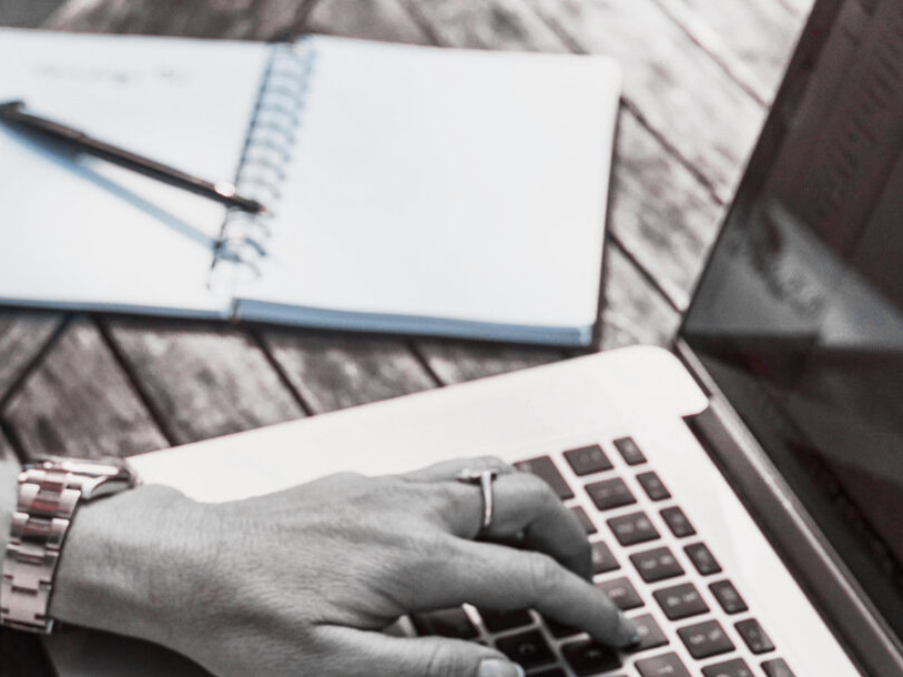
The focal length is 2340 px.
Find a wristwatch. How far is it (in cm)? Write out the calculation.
Pixel: (48, 532)
Edge pixels: (6, 624), (82, 460)
Size in pixels = √((82 − 6)² + (624 − 460)²) = 181 px
Actual size ≈ 6.4 cm
Distance from the camera = focal length × actual size ÷ size in pixels = 2340 × 6.4 ÷ 181 = 82.7 cm
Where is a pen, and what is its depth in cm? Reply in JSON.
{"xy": [124, 157], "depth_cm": 95.8}
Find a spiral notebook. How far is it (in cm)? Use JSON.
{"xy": [301, 143], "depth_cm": 98.3}
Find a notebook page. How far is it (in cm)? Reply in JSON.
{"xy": [69, 196], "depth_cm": 95.8}
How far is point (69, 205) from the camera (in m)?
0.95
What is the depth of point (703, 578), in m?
0.84
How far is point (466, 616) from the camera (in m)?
0.83
